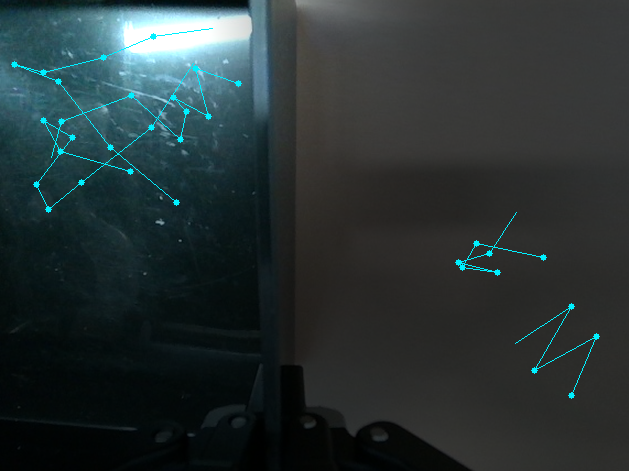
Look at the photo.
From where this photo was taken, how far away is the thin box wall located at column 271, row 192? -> approximately 0.101 m
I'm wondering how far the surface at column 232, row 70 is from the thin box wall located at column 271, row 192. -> approximately 0.112 m
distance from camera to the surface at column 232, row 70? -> approximately 0.189 m
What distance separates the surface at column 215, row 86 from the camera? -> approximately 0.192 m
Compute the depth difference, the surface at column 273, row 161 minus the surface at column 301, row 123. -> approximately -0.106 m
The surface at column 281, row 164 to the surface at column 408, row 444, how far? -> approximately 0.080 m
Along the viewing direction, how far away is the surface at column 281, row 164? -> approximately 0.118 m
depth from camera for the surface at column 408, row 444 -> approximately 0.107 m
